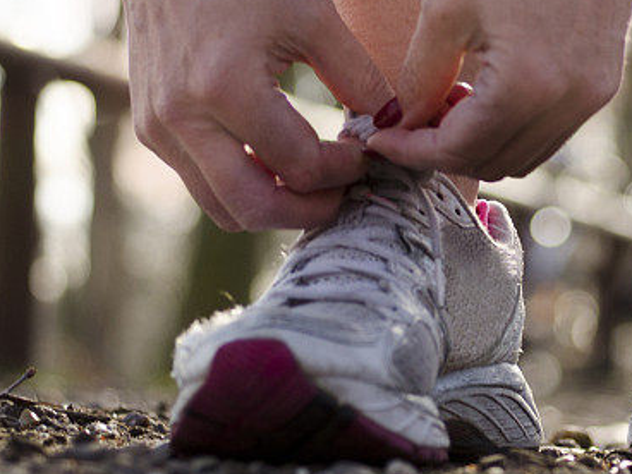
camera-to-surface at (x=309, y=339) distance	78.9 cm
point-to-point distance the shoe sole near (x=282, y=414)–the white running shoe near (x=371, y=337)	5.9 cm
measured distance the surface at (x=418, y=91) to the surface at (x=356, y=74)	3.4 cm
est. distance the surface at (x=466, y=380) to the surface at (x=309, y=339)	14.1 cm
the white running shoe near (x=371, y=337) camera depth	81.2 cm
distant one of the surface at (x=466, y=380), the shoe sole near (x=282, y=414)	The surface at (x=466, y=380)
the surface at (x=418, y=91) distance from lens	83.2 cm
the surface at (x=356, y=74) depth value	84.7 cm
